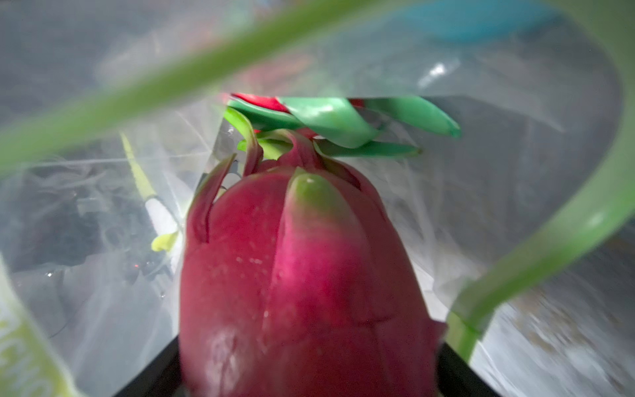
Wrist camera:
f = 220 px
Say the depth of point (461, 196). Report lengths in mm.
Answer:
158mm
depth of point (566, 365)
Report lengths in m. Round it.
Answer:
0.13m
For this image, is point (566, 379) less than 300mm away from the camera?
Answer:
Yep
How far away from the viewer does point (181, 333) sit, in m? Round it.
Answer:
0.06m
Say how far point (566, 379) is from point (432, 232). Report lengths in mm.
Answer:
103mm
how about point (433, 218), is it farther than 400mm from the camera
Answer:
Nope
